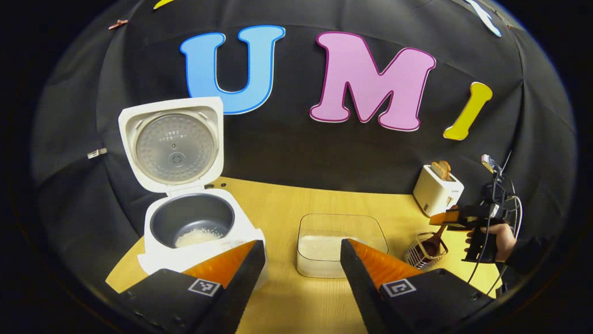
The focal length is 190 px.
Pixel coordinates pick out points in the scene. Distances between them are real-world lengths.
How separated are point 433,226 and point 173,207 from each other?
0.843 meters

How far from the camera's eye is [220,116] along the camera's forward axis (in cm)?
36.9

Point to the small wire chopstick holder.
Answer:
(421, 254)

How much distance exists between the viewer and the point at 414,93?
41.6 centimetres

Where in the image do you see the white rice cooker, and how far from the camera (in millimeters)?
[195,225], 427 millimeters

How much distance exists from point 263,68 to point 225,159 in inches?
15.91

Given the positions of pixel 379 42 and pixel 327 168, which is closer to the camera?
pixel 379 42

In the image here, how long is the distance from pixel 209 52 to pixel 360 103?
48.1 cm

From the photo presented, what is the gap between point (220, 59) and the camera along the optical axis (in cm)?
41.3

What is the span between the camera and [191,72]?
17.15 inches

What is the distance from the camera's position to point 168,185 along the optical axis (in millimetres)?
383

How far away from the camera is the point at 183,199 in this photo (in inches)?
15.51

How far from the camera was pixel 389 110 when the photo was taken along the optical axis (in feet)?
1.536

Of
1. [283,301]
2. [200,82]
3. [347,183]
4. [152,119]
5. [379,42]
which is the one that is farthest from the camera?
[347,183]

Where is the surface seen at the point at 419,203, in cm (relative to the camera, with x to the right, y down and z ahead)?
(50.9, 17.7, 62.8)

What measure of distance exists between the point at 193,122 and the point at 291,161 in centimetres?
37.2

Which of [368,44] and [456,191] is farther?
[456,191]

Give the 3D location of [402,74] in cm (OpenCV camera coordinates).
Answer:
(29.3, -29.3, 38.5)

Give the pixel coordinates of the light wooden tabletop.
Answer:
(281, 305)

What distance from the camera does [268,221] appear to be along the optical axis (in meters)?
0.569
